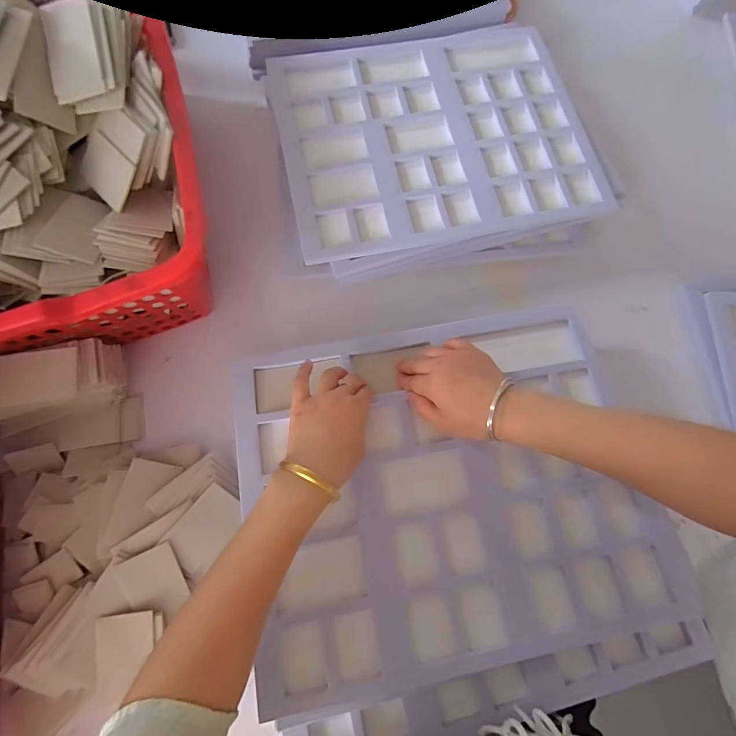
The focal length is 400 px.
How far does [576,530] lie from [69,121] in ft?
2.277

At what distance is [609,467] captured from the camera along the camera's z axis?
12.85 inches

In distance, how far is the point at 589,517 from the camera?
1.389 feet

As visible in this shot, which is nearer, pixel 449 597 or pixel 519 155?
pixel 449 597

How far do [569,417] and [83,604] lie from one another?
0.499m

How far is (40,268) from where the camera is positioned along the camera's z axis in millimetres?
409

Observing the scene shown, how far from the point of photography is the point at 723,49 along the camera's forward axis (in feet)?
2.347

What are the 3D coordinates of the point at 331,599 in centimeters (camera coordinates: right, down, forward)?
(-3.6, 22.4, 38.9)

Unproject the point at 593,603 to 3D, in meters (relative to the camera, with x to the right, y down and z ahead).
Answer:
(0.221, 0.231, 0.395)

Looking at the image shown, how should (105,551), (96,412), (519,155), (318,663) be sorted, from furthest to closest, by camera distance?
(519,155) → (96,412) → (105,551) → (318,663)

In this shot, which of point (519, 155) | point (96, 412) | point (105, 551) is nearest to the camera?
point (105, 551)

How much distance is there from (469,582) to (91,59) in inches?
25.58

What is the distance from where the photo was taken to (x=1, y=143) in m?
0.390

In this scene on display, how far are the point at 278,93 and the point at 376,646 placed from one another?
27.36 inches

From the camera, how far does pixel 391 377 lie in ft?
1.562

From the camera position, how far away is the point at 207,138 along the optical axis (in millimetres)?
601

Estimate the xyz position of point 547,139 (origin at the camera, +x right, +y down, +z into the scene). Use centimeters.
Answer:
(25.4, -32.3, 57.0)

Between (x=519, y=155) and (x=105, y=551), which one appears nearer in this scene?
(x=105, y=551)

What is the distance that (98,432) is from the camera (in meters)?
0.488

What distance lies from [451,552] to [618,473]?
17.5 cm

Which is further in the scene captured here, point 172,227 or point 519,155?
point 519,155

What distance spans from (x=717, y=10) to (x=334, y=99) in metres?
0.747

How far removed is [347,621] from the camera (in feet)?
1.258
